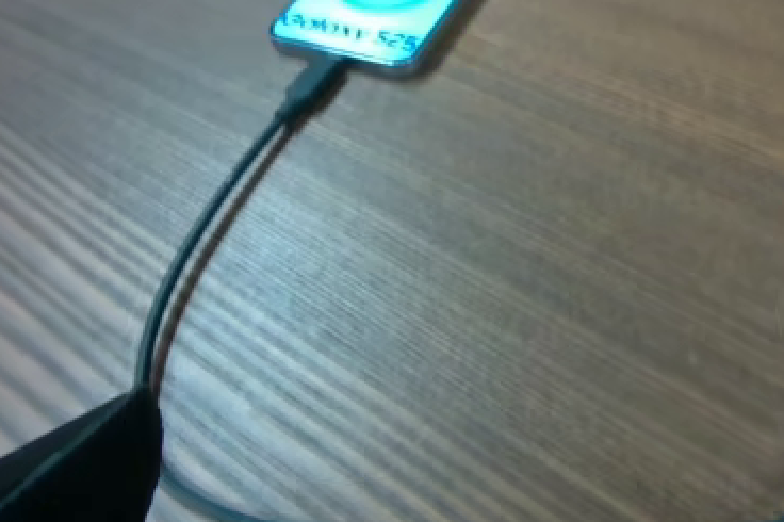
<question>How do I get my jaws over to the phone near (369,15)? Need all three directions.</question>
<answer>5.2 cm left, 1.4 cm up and 21.1 cm forward, gripper frame.</answer>
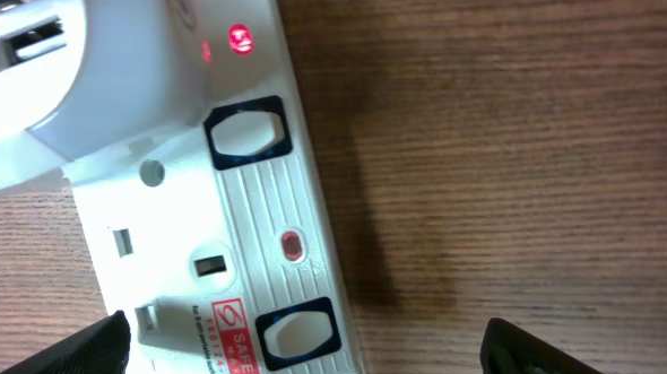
<question>How do I get my jaws over to the small red light near (240,37)? Need all three directions.</question>
<answer>1.6 cm left, 7.0 cm up and 2.8 cm forward, gripper frame.</answer>
